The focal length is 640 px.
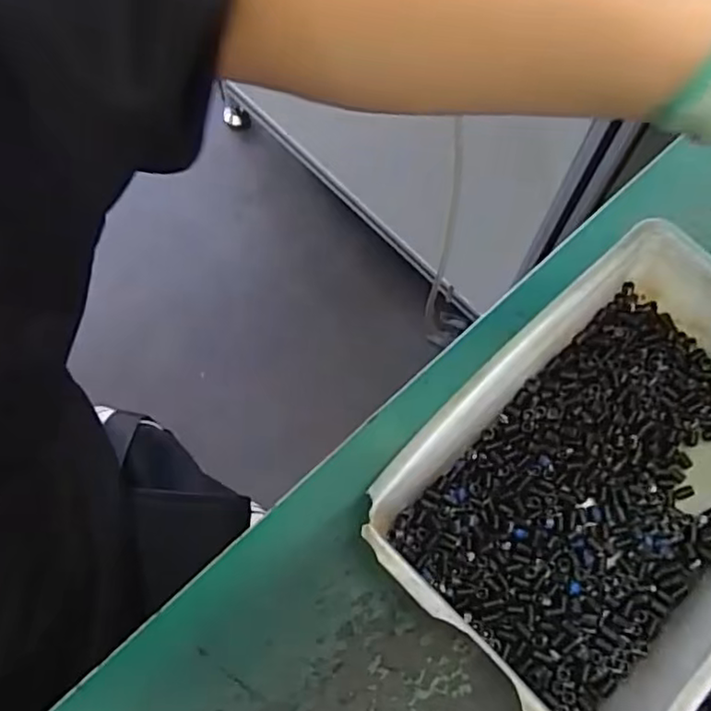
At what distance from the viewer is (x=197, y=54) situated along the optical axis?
0.24 metres

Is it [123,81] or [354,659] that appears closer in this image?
[123,81]

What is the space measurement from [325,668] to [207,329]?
101.8cm

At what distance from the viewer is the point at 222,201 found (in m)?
1.22

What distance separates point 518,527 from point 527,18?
20.5 centimetres

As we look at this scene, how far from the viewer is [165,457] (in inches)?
17.93

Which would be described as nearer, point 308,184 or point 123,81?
point 123,81

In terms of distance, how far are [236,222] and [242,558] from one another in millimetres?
1007

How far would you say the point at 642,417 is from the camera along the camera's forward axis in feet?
1.01

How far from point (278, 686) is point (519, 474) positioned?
0.15 m

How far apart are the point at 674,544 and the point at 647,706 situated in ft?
0.27

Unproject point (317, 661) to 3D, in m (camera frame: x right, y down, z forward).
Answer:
(-0.017, 0.138, 0.273)

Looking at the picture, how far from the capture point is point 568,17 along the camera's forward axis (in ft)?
0.81

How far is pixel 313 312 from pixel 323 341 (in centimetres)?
6.0

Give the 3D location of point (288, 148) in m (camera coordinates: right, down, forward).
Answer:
(-0.119, -0.352, 1.172)

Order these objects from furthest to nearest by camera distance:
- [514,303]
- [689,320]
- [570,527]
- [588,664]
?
[514,303], [689,320], [570,527], [588,664]

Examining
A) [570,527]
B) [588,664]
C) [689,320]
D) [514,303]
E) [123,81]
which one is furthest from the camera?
[514,303]

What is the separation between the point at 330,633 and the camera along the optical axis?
279mm

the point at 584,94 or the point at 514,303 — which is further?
the point at 514,303

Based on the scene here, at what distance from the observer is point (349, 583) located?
28.7 centimetres

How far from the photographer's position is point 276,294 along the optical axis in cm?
123.2

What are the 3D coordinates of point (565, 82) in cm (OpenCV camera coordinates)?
(8.2, -10.4, 26.4)

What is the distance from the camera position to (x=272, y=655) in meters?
0.28
